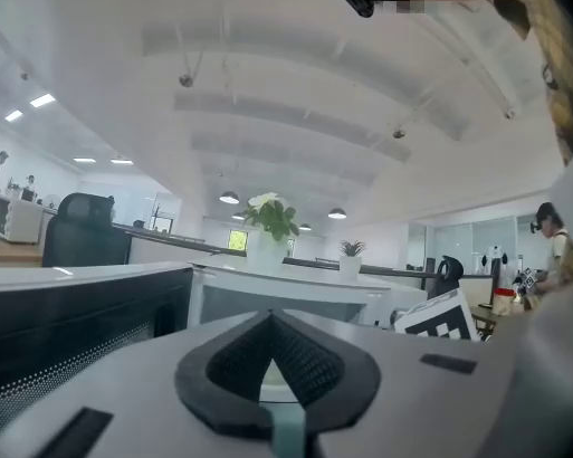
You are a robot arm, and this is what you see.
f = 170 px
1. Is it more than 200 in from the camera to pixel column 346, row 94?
No.
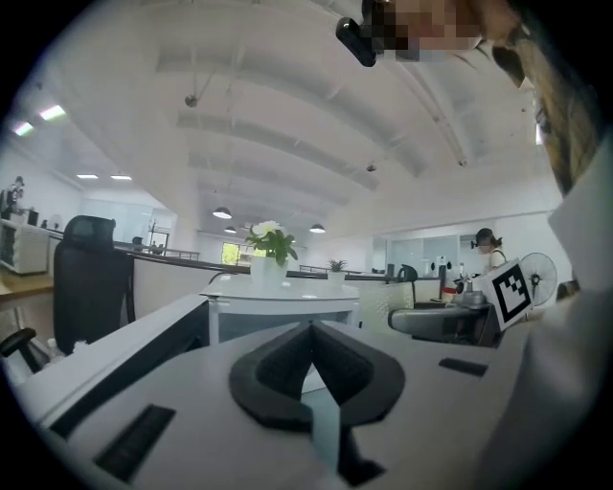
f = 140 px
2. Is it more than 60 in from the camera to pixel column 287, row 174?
Yes.
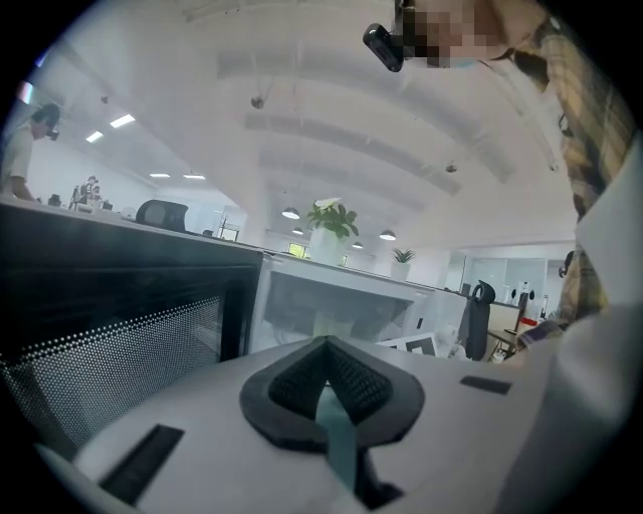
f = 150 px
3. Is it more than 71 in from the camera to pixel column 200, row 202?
Yes.
